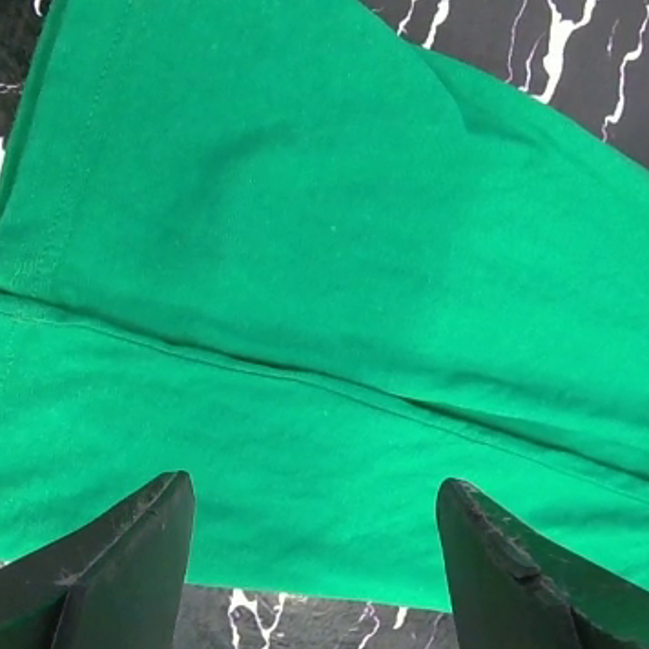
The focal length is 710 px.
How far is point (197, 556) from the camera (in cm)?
27.2
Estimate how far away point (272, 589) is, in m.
0.291
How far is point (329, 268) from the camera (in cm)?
25.5
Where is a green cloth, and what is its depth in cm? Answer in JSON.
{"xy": [298, 265], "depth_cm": 25.1}
